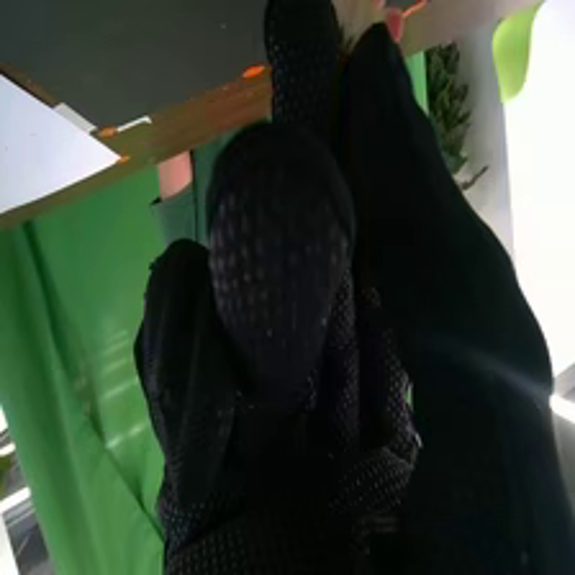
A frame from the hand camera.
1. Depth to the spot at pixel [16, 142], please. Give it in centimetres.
The distance between the lens and the spot at pixel [16, 142] is 18.4 centimetres.
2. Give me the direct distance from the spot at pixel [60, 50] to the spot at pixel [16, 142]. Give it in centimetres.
Measured in 3D, the distance from the spot at pixel [60, 50] to the spot at pixel [16, 142] is 8.3 centimetres.
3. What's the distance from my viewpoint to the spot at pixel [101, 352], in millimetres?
Seen from the camera, the spot at pixel [101, 352] lies at a depth of 1272 millimetres.
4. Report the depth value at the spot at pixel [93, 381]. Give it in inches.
The distance from the camera to the spot at pixel [93, 381] is 50.0 inches.
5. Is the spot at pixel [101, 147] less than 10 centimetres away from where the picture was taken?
No.
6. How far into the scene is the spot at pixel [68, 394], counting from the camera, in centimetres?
The spot at pixel [68, 394] sits 123.8 centimetres from the camera.
